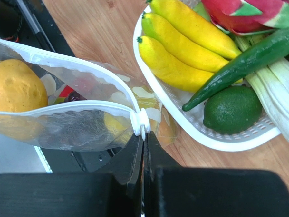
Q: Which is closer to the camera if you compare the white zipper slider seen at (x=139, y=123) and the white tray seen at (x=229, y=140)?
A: The white zipper slider
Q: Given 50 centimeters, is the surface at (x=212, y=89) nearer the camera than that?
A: Yes
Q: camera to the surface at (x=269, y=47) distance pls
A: About 24.9 centimeters
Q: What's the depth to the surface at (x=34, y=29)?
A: About 43.9 centimeters
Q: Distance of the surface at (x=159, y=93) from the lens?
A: About 28.3 centimeters
